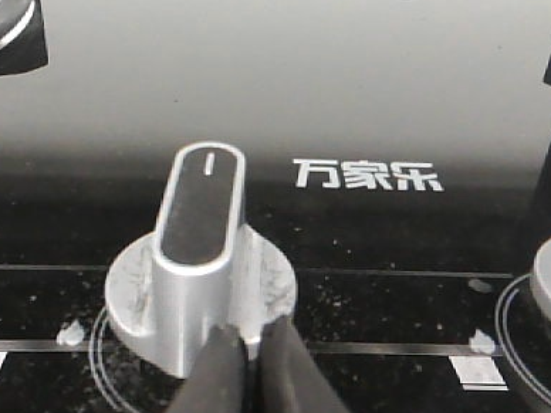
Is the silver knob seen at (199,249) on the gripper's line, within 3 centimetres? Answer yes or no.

Yes.

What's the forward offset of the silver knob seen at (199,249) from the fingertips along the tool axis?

0.022 metres or so.

